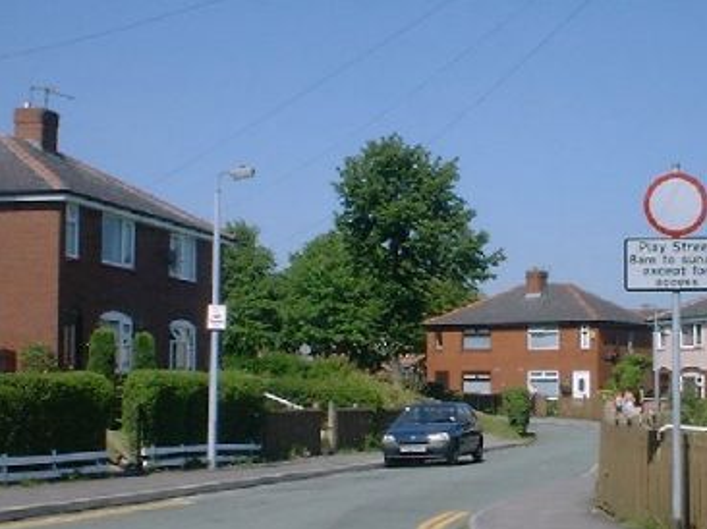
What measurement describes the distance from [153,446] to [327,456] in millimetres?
9776

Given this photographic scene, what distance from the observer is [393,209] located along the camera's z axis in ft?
238

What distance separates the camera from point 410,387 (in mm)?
68348

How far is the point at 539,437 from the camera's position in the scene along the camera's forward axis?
56199 millimetres

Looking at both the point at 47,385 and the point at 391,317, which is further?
the point at 391,317

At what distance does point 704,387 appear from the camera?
70.0m

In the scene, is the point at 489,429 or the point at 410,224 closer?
the point at 489,429

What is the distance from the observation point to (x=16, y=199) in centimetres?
3493

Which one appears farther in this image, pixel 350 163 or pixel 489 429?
pixel 350 163

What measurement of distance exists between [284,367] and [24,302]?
56.5 feet

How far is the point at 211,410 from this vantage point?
29.0m

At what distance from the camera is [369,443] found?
1613 inches

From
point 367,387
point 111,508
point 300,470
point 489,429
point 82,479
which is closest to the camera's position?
point 111,508

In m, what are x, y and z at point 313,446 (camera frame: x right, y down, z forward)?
(-1.10, 5.07, 36.58)

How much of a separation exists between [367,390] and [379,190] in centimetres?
2951

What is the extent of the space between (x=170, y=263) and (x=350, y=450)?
8.12 metres

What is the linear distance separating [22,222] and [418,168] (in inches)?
1632

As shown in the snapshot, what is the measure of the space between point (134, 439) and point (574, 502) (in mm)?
10203

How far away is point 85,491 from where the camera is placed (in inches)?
856

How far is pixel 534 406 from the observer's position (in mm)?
78947

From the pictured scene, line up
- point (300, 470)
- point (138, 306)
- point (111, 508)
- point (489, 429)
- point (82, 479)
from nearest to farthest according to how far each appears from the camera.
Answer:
1. point (111, 508)
2. point (82, 479)
3. point (300, 470)
4. point (138, 306)
5. point (489, 429)

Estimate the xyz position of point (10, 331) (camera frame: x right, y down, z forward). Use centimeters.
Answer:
(-894, 175, 3485)

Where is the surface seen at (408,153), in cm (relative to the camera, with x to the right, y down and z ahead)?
(311, -625, 7478)
